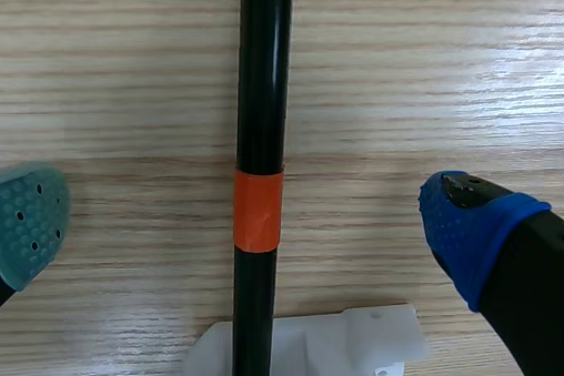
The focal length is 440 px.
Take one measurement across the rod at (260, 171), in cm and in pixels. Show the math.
Real span ≈ 1.2 cm
Endpoints: (235, 171), (282, 172)
Span in pixels = sqrt((282 - 235)^2 + (172 - 171)^2) = 47 px
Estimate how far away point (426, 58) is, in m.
0.130
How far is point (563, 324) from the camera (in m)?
0.069
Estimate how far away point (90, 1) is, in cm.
11.4
